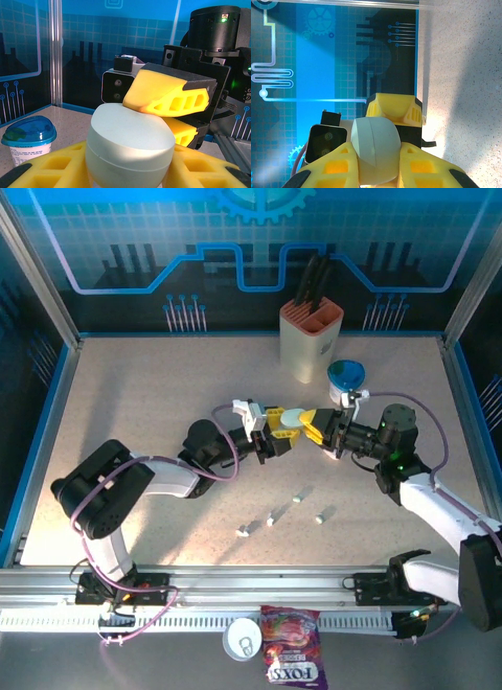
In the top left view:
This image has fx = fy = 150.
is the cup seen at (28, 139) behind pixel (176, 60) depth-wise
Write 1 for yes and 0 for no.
1
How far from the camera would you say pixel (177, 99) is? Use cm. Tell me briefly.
Looking through the camera, pixel (177, 99) is about 9.9 cm away.
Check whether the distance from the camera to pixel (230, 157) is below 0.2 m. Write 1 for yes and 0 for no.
0
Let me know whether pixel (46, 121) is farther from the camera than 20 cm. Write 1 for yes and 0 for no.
1
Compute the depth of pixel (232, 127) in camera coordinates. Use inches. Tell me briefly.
Pixel (232, 127) has a depth from the camera of 22.9 in.
